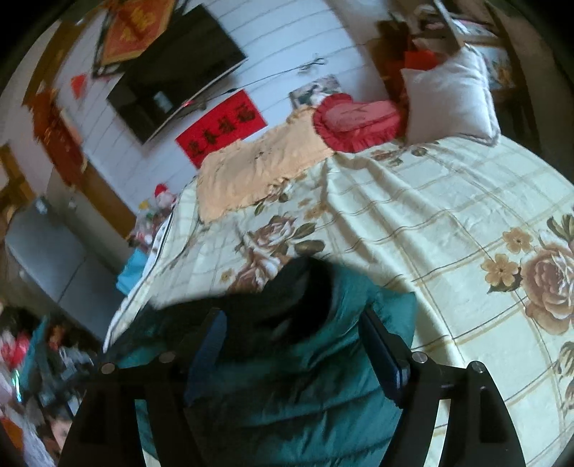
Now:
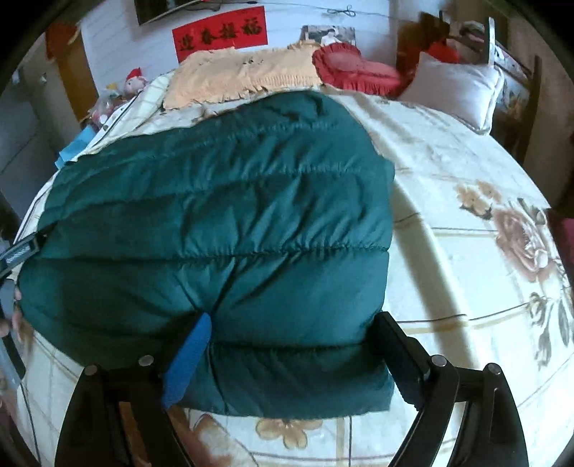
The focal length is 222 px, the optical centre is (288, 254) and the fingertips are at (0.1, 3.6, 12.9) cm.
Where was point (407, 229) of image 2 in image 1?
[433, 351]
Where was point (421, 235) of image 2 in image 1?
[446, 359]
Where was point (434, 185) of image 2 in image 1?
[462, 277]
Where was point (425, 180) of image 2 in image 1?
[453, 274]
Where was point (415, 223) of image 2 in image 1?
[441, 347]
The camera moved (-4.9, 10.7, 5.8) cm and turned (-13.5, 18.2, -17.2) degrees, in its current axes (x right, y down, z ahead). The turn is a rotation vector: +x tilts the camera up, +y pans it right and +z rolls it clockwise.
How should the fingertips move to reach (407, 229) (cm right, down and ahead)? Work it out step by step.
Match in image 1: (433, 351)
Lens distortion: too large to triangulate
Depth ≈ 17.7 cm
Right of the camera ≈ 10.6 cm
Down from the camera ≈ -2.2 cm
From the fingertips = (right, down, depth) − fingertips = (10.6, -2.2, 17.7) − (0.1, 3.6, 12.9) = (10.5, -5.8, 4.8) cm
Is that point where the fingertips would close? no
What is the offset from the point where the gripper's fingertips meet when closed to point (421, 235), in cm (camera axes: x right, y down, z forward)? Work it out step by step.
Match in image 1: (446, 359)
Lens distortion: too large to triangulate
Depth ≈ 16.6 cm
Right of the camera ≈ 11.4 cm
Down from the camera ≈ -1.6 cm
From the fingertips = (right, down, depth) − fingertips = (11.4, -1.6, 16.6) − (0.1, 3.6, 12.9) = (11.3, -5.2, 3.7) cm
Is that point where the fingertips would close? no
